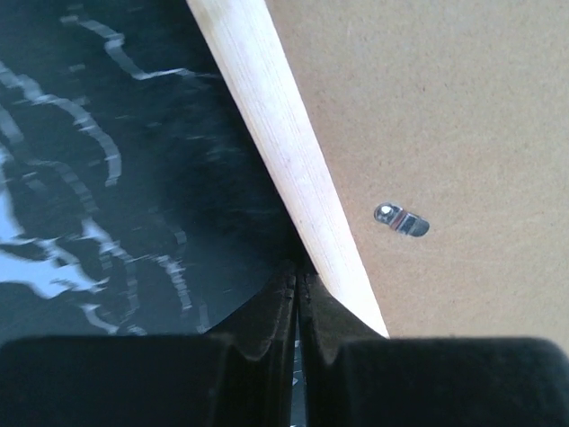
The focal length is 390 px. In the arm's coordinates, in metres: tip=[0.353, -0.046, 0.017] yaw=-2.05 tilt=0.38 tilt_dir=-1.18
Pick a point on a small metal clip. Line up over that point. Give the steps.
Small metal clip: at (405, 222)
Where the gripper would land: (295, 265)
Error right in the image: about 0.040 m
Error up in the image: about 0.018 m
Image right, in the arm's axes = (cos(yaw), sin(yaw)) = (cos(-2.05), sin(-2.05)) = (-0.461, -0.887)
Image up, in the arm's axes = (-sin(yaw), cos(yaw)) = (0.887, -0.461)
Move = error right * image right + error up * image up = 0.040 * (-0.461, -0.887) + 0.018 * (0.887, -0.461) = (-0.002, -0.044) m
Target = tip + move = (0.353, -0.046) + (-0.002, -0.044) = (0.351, -0.090) m
Distance to move = sqrt((-0.002)^2 + (-0.044)^2) = 0.044 m
Lined up before the move (within 0.02 m)? 0.044 >= 0.02, so no
